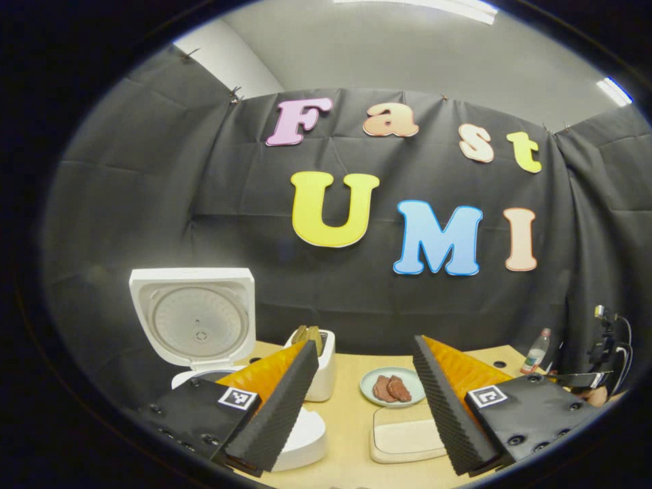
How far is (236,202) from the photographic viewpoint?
0.91 meters

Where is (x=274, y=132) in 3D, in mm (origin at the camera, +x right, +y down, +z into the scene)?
(-278, -624, 922)

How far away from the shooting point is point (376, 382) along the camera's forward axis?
1.777 feet

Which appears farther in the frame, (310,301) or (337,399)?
(310,301)

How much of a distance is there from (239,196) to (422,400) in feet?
3.65

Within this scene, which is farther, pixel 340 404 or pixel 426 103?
pixel 426 103

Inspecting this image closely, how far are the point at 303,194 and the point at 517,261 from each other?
3.119ft

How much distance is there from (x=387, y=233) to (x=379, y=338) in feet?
1.61

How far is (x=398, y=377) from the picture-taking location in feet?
1.80

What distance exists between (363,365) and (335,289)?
1.163 feet

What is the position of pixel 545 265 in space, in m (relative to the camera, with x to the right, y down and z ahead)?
(0.923, 0.102, 0.562)

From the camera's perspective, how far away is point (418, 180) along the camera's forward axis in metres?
0.78

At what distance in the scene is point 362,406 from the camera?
1.459 ft

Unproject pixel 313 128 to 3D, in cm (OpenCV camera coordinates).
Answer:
(-8.3, -62.3, 89.1)

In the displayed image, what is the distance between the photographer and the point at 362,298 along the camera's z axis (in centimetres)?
81.0

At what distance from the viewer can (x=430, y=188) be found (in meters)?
0.76

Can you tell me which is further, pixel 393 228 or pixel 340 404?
pixel 393 228

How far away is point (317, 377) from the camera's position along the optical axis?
18.12 inches

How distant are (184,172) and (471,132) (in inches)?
53.51

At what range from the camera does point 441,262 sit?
742mm

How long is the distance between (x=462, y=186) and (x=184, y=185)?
4.060 ft
